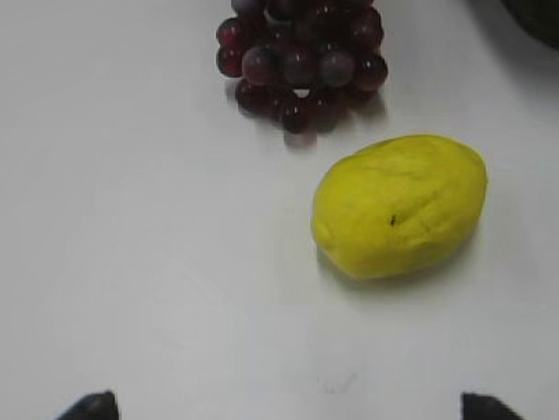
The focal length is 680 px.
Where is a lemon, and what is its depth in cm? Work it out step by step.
Position in the image: (400, 203)
Edge pixels: (313, 227), (486, 184)
Size in the image = √((486 − 313)² + (227 − 184)²) = 178 px
Real size ≈ 7.2 cm
Distance from the camera = focal length × real size / size in the image = 680 × 7.2 / 178 = 27.5 cm
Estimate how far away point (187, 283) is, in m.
0.31
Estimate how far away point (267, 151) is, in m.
0.34
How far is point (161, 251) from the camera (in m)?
0.32
